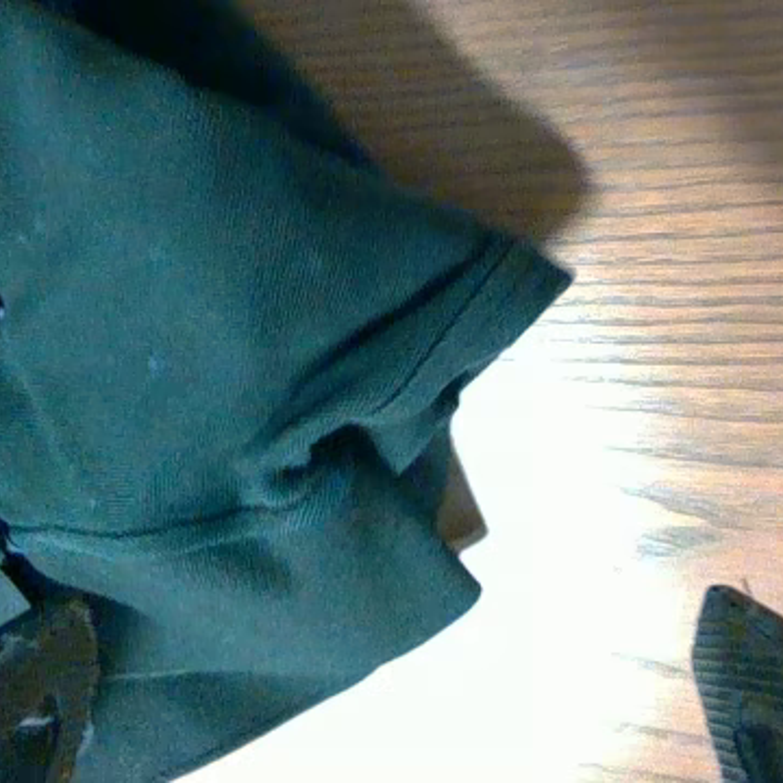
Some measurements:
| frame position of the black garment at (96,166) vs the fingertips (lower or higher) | higher |
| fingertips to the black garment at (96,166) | left: 3 inches; up: 2 inches; forward: 4 inches |
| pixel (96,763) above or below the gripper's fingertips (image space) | below |
